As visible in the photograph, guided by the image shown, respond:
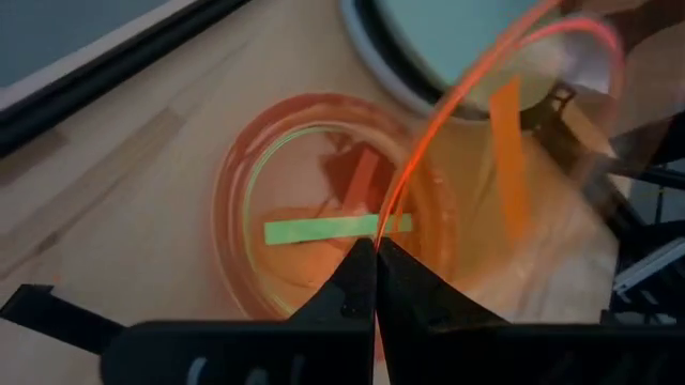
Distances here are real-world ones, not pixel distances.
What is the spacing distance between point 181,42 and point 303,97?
218 millimetres

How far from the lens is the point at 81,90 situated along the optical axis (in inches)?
10.98

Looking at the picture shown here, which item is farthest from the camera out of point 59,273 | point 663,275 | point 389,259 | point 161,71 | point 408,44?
point 663,275

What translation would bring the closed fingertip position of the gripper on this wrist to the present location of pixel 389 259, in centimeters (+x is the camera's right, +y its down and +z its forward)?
(0.1, -0.3, -2.3)

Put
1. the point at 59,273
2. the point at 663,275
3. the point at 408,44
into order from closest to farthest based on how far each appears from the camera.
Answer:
the point at 408,44 → the point at 59,273 → the point at 663,275

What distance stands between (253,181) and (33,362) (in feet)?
0.694

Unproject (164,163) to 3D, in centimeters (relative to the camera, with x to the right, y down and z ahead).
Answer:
(-16.1, -2.9, 30.7)

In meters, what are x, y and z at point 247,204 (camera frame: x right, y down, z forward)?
(-0.049, 0.005, 0.177)

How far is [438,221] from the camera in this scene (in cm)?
24.0

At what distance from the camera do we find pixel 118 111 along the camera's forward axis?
0.298m

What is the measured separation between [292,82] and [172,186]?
0.160 metres

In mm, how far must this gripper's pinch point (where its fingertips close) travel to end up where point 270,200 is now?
93

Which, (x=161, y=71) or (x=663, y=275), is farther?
(x=663, y=275)

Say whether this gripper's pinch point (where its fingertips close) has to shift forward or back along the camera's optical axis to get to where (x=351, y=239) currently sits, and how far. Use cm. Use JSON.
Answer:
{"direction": "forward", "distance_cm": 9.6}

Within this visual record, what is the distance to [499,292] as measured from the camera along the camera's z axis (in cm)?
47.2

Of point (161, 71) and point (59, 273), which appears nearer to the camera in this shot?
point (59, 273)

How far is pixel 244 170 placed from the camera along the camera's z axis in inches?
6.90

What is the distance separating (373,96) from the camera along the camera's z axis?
0.243 meters

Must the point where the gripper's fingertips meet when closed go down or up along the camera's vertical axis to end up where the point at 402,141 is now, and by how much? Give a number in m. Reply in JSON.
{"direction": "up", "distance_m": 0.056}

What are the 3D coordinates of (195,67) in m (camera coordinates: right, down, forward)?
(-0.148, -0.127, 0.340)

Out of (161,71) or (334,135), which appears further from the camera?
(161,71)

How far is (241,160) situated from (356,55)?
12.5 cm

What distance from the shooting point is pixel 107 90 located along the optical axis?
29.6 cm

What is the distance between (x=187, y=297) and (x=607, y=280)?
2.247ft

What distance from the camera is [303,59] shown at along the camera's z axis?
227 millimetres

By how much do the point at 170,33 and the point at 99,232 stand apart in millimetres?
197

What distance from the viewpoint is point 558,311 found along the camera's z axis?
52.5cm
